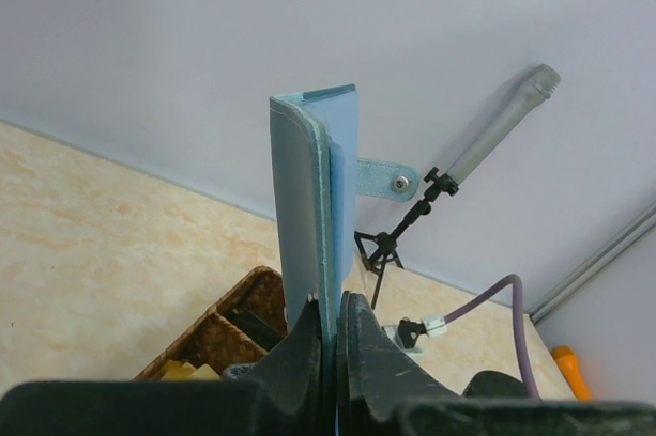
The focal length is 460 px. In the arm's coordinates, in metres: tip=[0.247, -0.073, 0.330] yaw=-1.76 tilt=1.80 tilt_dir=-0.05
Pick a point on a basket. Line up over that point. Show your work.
Basket: at (213, 343)
Where the gripper would land: below the image
Gap right in the image ~ 0.015 m
Gap up in the image ~ 0.208 m
Image right, in the arm's axes = (cos(yaw), sin(yaw)) = (cos(-1.76), sin(-1.76)) = (-0.188, -0.982)
Image up, in the arm's axes = (-sin(yaw), cos(yaw)) = (0.982, -0.188)
Move = gap right * image right + gap up * image up = 0.015 * (-0.188, -0.982) + 0.208 * (0.982, -0.188) = (0.201, -0.054) m
Target = tip + move = (0.247, -0.073) + (0.201, -0.054) = (0.448, -0.127) m
Length of the move = sqrt(0.201**2 + (-0.054)**2) = 0.208 m
Lined up to begin with (within 0.02 m)? 0.208 >= 0.02, so no
